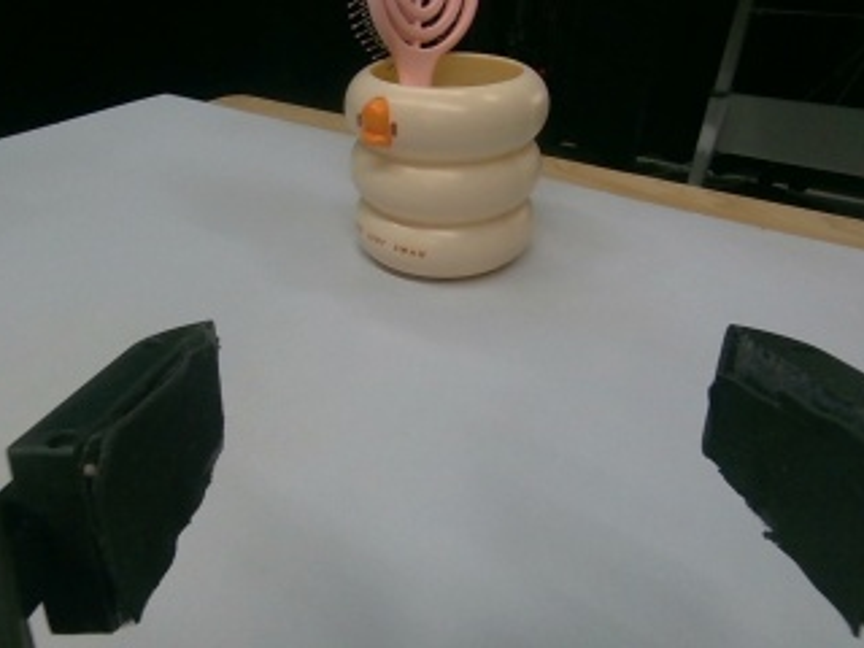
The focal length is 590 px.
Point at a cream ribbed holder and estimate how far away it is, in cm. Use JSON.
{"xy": [449, 163], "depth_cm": 27.8}
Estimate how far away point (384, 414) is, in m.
0.235
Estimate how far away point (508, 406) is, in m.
0.238
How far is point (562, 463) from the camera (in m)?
0.213
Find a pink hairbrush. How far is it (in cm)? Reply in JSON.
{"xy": [419, 36], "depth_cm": 28.9}
